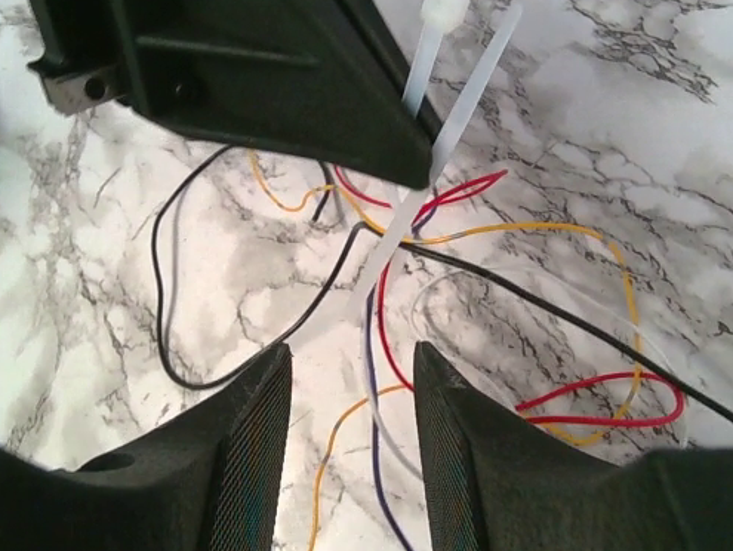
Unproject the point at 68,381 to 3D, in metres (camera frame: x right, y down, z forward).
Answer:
(-0.156, 0.056, 0.301)

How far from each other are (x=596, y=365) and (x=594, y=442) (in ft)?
0.094

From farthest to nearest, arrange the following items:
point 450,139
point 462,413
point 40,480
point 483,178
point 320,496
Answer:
point 483,178, point 320,496, point 450,139, point 462,413, point 40,480

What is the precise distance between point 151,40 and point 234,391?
8.9 cm

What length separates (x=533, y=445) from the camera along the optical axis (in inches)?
3.31

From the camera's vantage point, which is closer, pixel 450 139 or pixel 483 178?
pixel 450 139

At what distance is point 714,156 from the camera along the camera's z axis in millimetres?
238

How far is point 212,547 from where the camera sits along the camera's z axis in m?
0.071

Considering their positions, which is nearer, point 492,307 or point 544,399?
point 544,399

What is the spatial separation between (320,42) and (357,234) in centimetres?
16.0

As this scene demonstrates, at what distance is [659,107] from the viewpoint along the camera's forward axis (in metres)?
0.258

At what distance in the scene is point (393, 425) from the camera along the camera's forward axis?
230 millimetres

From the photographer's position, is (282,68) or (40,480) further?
(282,68)

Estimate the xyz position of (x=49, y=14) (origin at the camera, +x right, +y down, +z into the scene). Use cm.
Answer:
(-7.7, -6.3, 14.1)

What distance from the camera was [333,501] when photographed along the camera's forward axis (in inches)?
8.82

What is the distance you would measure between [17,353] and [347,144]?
0.917 ft

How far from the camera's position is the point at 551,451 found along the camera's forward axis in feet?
0.266

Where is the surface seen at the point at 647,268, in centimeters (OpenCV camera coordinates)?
(10.9, -0.3, 22.5)

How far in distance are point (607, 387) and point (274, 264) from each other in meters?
0.162

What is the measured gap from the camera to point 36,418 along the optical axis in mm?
297

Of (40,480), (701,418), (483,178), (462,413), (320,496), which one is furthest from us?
(483,178)

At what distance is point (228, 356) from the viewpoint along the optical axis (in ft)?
0.897

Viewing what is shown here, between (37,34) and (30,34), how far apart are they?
13 mm
